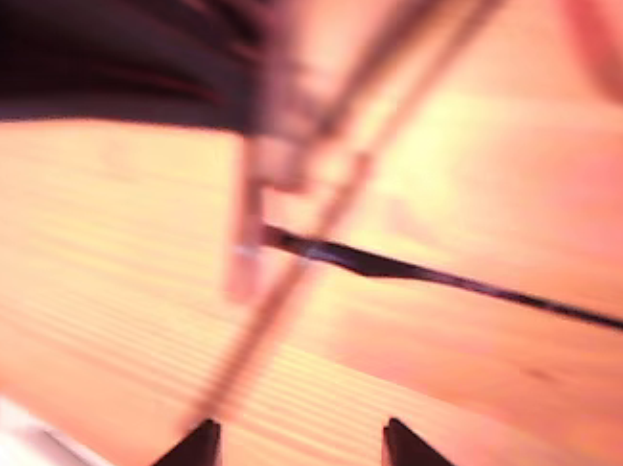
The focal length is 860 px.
Query: What's the length of the vector from the spot at x=284, y=344 to the spot at x=518, y=77, in cm? Leave out the unit.
Result: 13.2
Query: Calculate the distance from the spot at x=225, y=242 to the spot at x=127, y=256. Measure in cm. Leave out the unit.
Result: 7.0
Query: What depth does the camera see the spot at x=583, y=292 at, in cm? Leave out the unit.
Result: 24.2
Query: Length of the straight line joining the spot at x=583, y=292 and the spot at x=161, y=325, in cm? Leave out the unit.
Result: 19.9
Query: Is the camera closer to the spot at x=46, y=265 than to the spot at x=518, y=77? (Y/N)
Result: N
Query: Camera-to-spot at x=284, y=344 range, in cm? Leave out the unit.
Result: 32.5
Query: depth from camera for the spot at x=225, y=242
Measure in cm. Leave out the unit.
Result: 34.8
